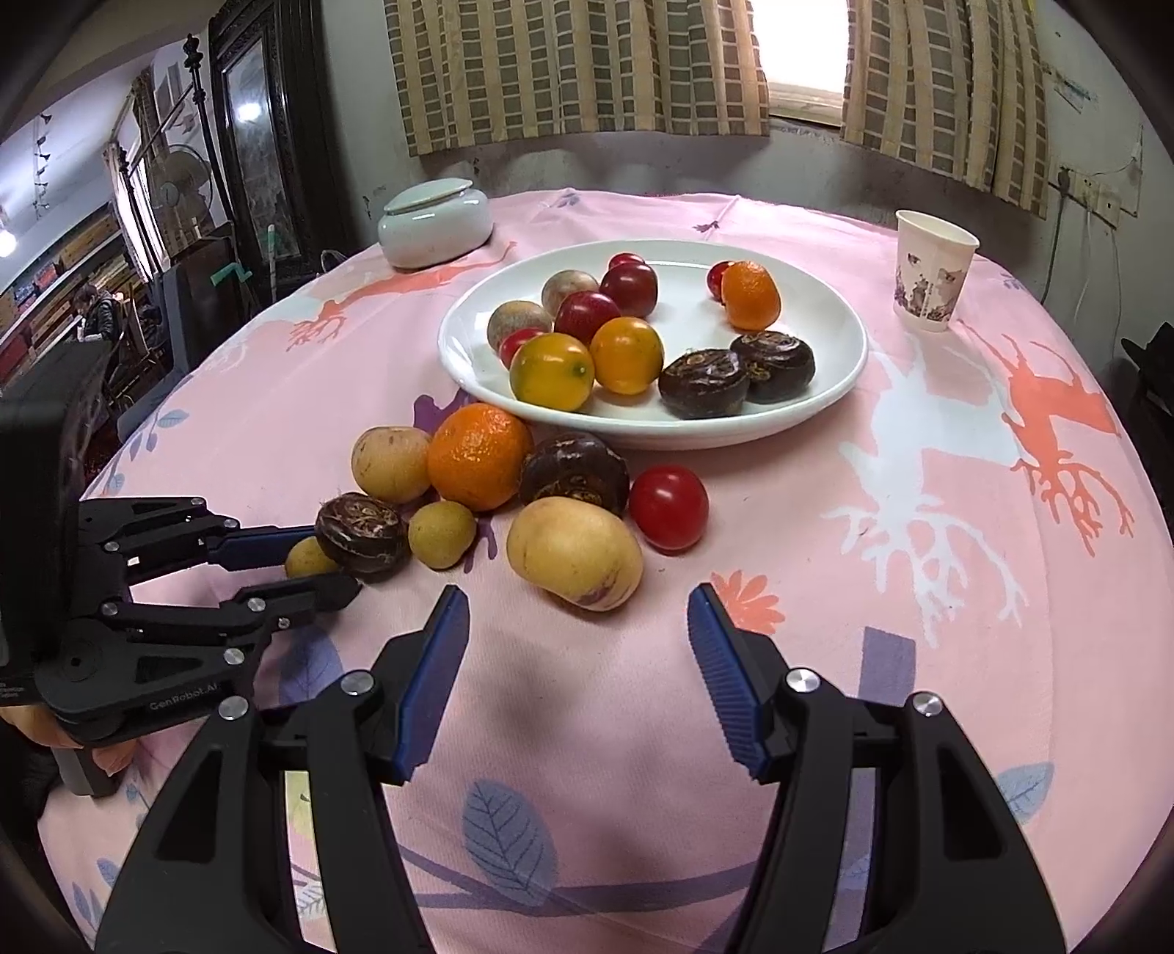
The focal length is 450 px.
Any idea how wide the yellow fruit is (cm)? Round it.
3
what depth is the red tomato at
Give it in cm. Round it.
16
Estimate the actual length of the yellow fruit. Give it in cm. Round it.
5
